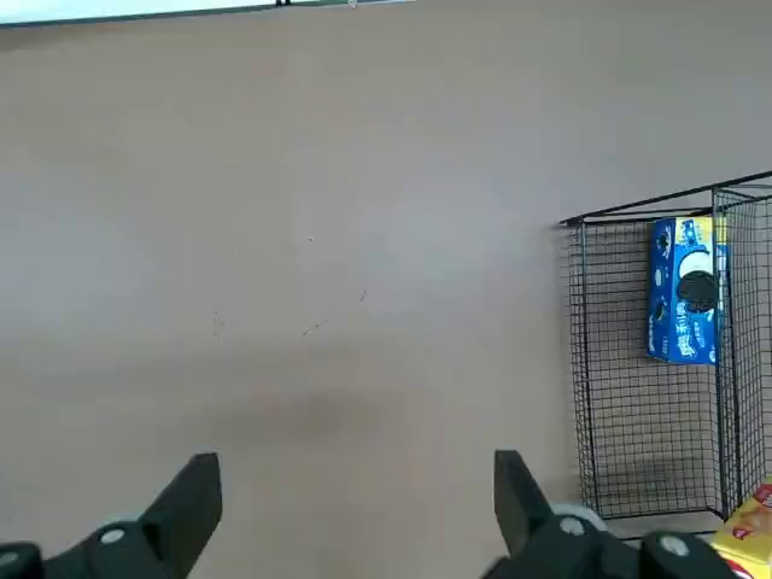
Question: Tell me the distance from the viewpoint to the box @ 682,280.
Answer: 55.1 centimeters

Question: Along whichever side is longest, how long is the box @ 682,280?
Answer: 17.4 centimeters

